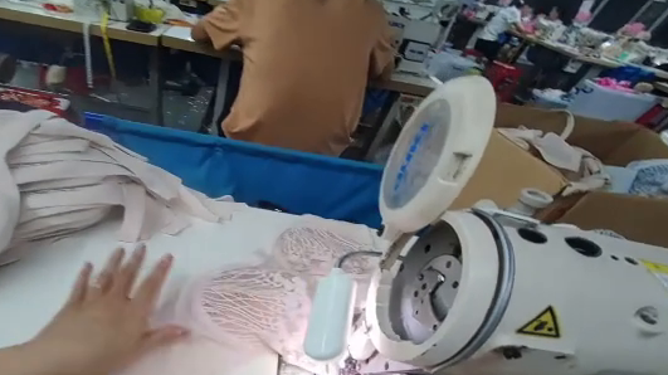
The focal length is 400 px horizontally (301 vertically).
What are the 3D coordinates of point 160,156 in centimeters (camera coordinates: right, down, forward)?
(-34.1, -8.1, 78.8)

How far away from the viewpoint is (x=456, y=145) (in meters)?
0.223

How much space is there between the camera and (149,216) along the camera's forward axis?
469 mm

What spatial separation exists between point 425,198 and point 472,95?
6.6 centimetres

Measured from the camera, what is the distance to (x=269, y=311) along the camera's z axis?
37.1 cm

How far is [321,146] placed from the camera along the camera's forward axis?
134.2cm

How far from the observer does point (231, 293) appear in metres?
0.380

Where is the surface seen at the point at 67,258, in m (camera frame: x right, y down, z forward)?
(-0.291, 0.095, 0.385)

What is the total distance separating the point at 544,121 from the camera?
83.3 cm

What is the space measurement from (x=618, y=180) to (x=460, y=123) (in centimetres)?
74.7

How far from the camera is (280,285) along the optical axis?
0.405m

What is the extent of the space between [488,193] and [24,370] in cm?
54.8

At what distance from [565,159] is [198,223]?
60.8 cm

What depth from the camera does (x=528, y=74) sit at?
6.255 metres

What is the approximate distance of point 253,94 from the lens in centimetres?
130.6

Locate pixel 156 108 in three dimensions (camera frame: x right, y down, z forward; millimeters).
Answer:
(-843, -482, 1973)
